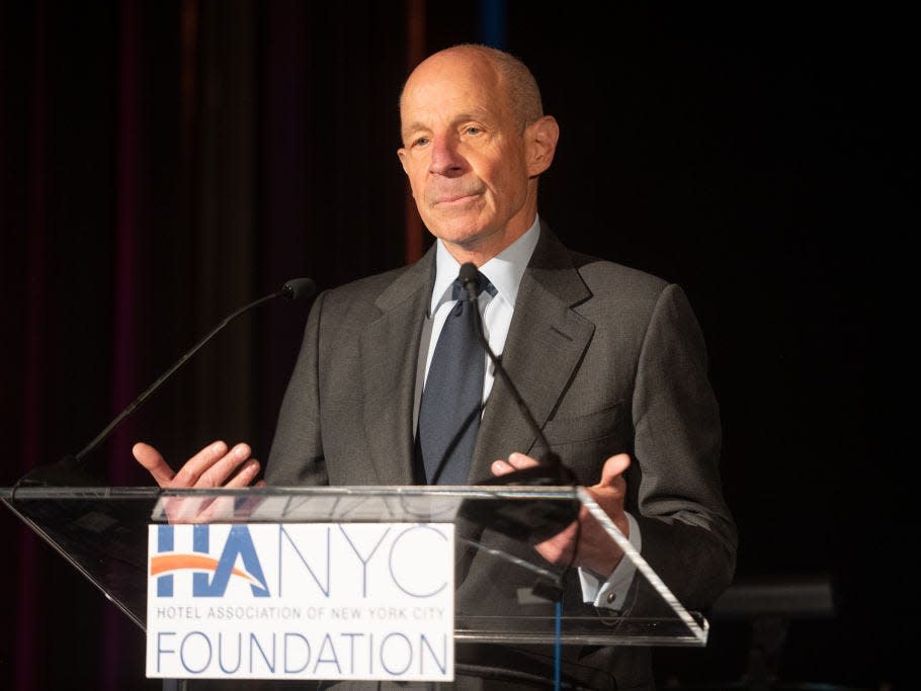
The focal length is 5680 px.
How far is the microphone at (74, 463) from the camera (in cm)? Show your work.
Edges: (47, 484), (310, 278)
Real size across the view ≈ 29.7 cm
Size in pixels = √((310 - 47)² + (484 - 278)²) = 334 px
Distance from the camera = focal length × real size / size in pixels = 5680 × 29.7 / 334 = 505.1 cm
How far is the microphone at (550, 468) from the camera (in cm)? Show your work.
Edges: (473, 265), (473, 524)
Real size across the view ≈ 22.1 cm
Size in pixels = 524 - 265 = 259 px
Distance from the camera = focal length × real size / size in pixels = 5680 × 22.1 / 259 = 484.7 cm
